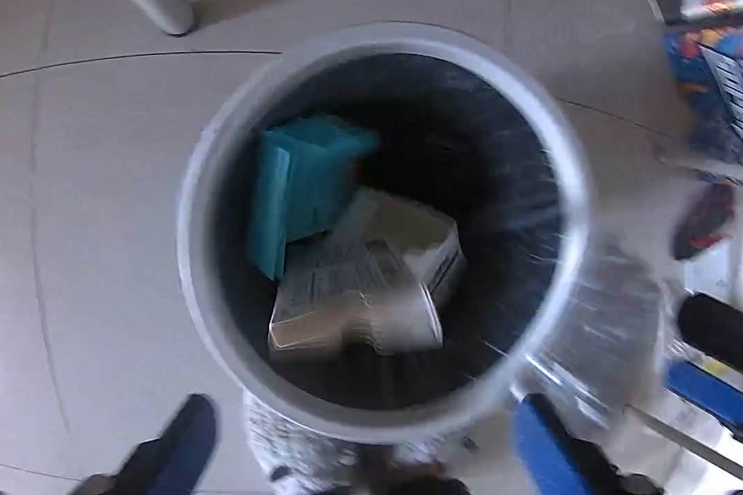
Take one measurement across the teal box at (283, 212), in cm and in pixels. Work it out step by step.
Physical size: about 11.0 cm
Opposite edges: (257, 268), (331, 115)
Size in pixels = sqrt((331 - 257)^2 + (268 - 115)^2) = 170 px
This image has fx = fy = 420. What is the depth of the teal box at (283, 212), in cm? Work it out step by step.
Distance = focal length * physical size / size in pixels = 420 * 11.0 / 170 = 27.2 cm
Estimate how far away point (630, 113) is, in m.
0.527
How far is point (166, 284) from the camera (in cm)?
45.8
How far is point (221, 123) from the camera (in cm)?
18.7
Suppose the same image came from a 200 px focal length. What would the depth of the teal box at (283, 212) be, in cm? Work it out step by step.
Distance = focal length * physical size / size in pixels = 200 * 11.0 / 170 = 12.9 cm
